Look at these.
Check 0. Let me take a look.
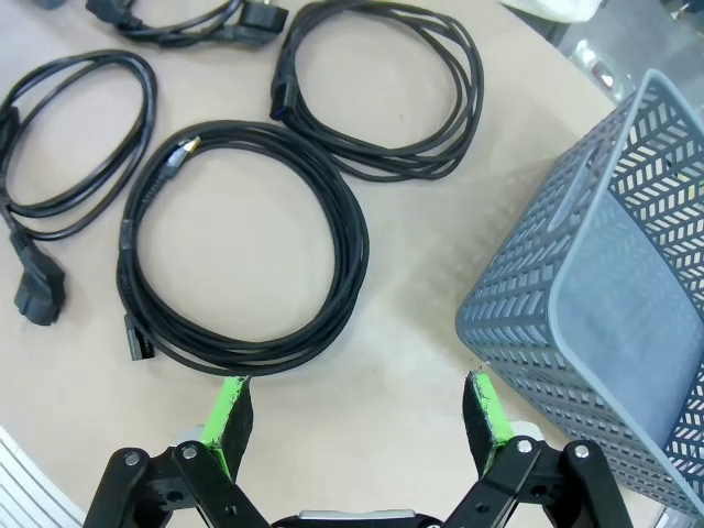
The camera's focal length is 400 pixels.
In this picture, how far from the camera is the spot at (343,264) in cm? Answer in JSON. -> {"value_cm": 25.4}
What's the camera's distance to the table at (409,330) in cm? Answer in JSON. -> {"value_cm": 26.4}
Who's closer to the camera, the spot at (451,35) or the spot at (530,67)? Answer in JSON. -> {"value": "spot at (451,35)"}
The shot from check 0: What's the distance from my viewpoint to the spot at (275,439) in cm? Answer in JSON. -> {"value_cm": 24.0}
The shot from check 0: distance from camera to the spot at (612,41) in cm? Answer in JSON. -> {"value_cm": 122.2}
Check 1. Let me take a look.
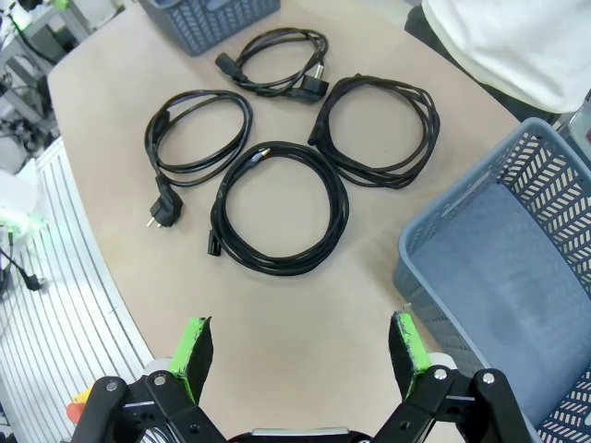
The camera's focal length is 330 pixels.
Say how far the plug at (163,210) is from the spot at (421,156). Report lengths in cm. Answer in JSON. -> {"value_cm": 33.4}
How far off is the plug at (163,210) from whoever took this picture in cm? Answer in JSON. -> {"value_cm": 39.6}
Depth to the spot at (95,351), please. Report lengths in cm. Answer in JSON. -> {"value_cm": 52.5}
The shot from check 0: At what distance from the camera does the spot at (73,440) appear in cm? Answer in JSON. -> {"value_cm": 21.6}
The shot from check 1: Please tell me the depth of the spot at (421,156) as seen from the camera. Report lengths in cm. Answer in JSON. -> {"value_cm": 40.3}
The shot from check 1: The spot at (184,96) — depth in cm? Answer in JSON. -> {"value_cm": 46.6}
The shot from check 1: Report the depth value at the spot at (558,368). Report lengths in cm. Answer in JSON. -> {"value_cm": 29.2}
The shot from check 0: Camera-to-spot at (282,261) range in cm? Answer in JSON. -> {"value_cm": 25.8}
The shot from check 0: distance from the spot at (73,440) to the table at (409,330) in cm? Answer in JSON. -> {"value_cm": 25.5}
